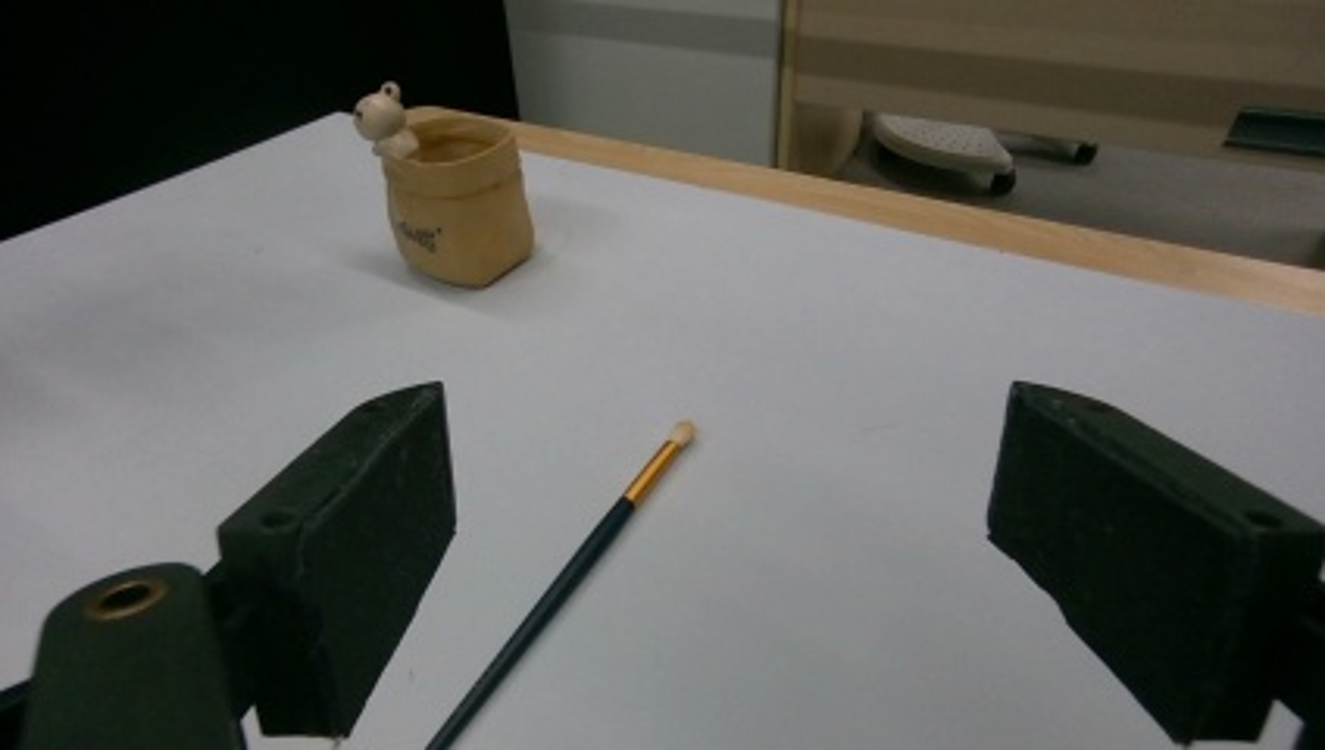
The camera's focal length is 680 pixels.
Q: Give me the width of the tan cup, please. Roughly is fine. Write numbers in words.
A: seventy-seven millimetres
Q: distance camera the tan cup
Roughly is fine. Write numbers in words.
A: three hundred fifty-nine millimetres
